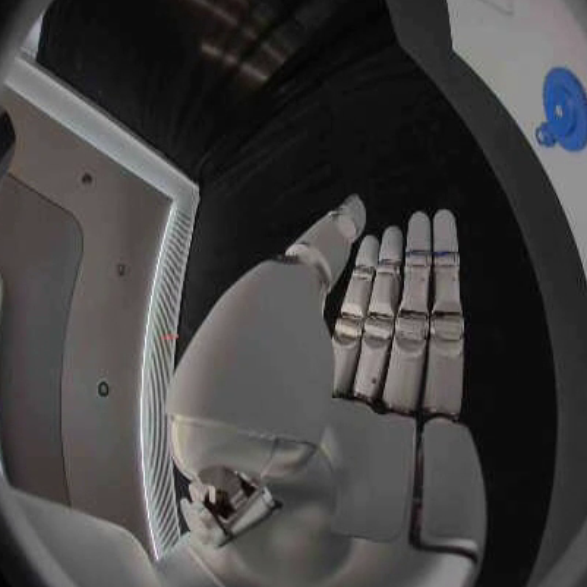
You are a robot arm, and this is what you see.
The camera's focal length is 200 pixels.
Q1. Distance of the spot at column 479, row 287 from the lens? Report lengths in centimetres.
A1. Maybe 39.9 cm.

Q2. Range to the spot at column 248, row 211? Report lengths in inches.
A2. Its depth is about 44.6 in.

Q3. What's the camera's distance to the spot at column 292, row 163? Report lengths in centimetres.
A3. It's roughly 96.0 cm from the lens.

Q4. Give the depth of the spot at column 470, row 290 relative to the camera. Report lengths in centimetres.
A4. Around 40.3 cm.

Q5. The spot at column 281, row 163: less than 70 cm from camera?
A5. no

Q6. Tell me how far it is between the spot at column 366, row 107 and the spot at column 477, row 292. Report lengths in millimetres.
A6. Estimated: 785 mm.

